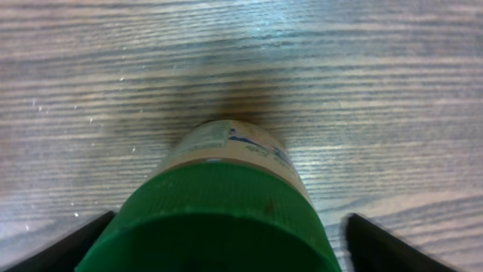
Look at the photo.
The side offset from the fingertips to the green-lidded jar works out to 4 millimeters to the left.
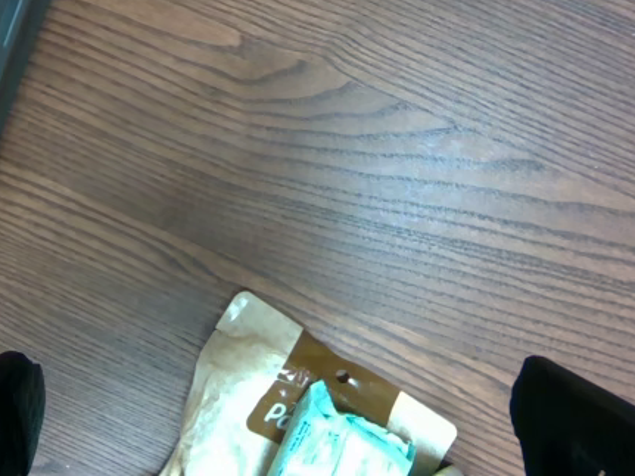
The side offset from the fingertips to the pale green wipes pack works out to 36 millimeters to the right.
